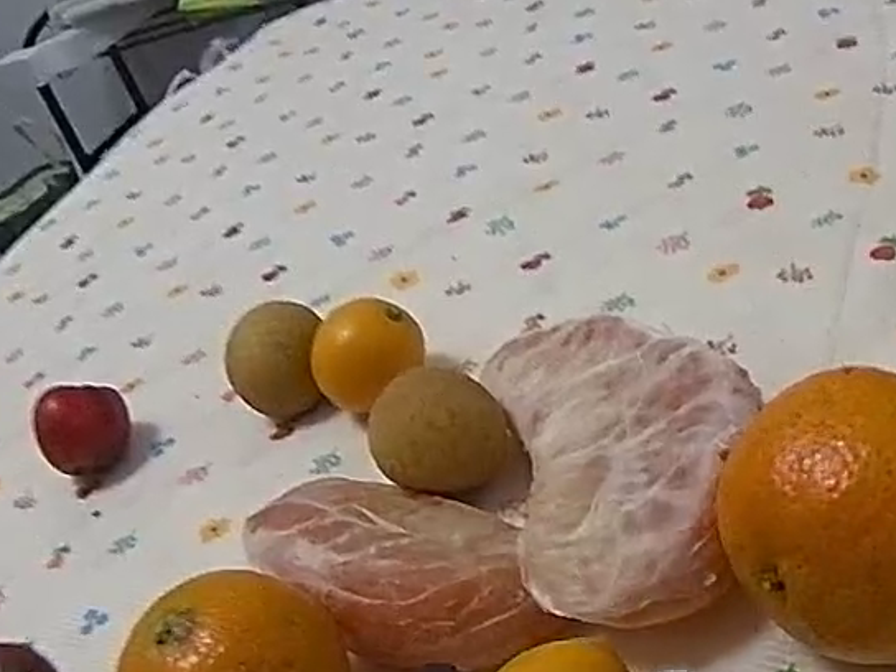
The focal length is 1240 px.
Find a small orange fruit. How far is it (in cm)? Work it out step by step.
Position in the image: (368, 336)
Endpoints: (319, 391), (402, 311)
Apparent span = √((402 − 319)² + (391 − 311)²) = 115 px
True span ≈ 2.5 cm
Distance from the camera = focal length × true span / apparent span = 1240 × 2.5 / 115 = 27.0 cm
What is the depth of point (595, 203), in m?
0.314
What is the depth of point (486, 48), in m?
0.434
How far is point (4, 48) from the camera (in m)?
2.241
